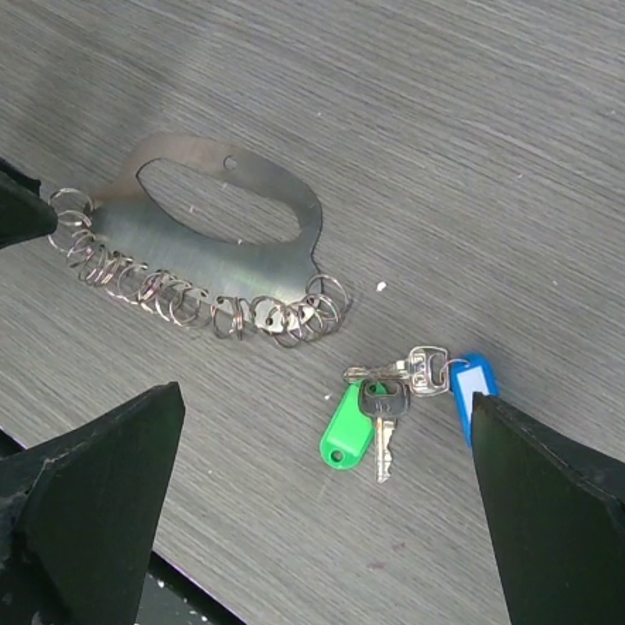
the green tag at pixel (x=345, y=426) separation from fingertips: 12.8 cm
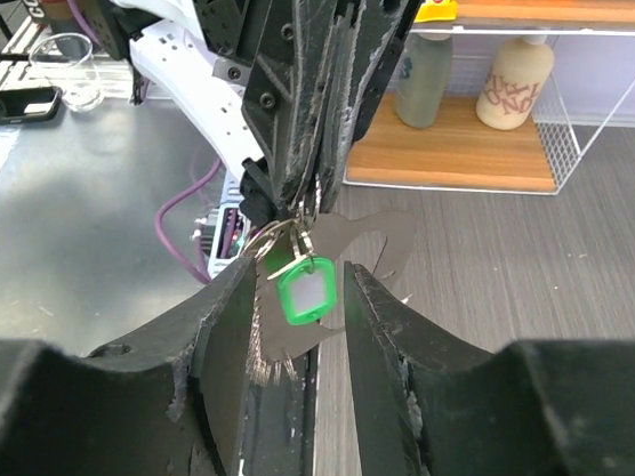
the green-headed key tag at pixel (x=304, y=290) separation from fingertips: 2.5 cm
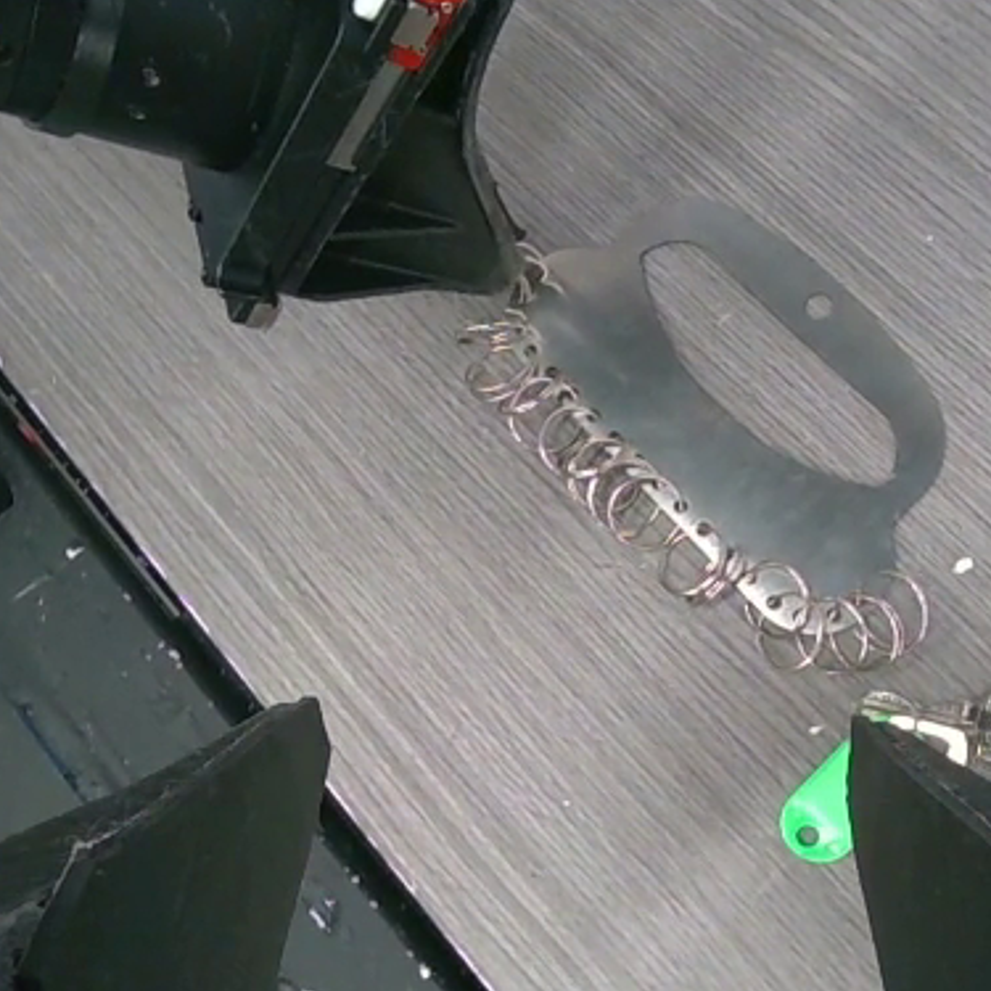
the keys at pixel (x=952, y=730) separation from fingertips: 16.6 cm
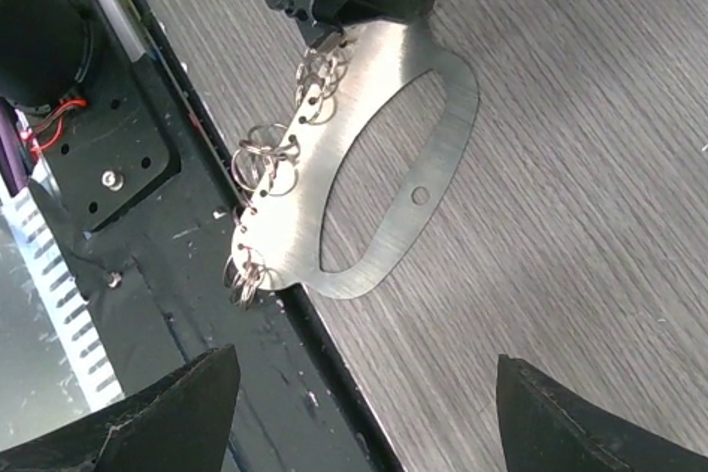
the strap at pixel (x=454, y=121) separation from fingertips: 14.9 cm
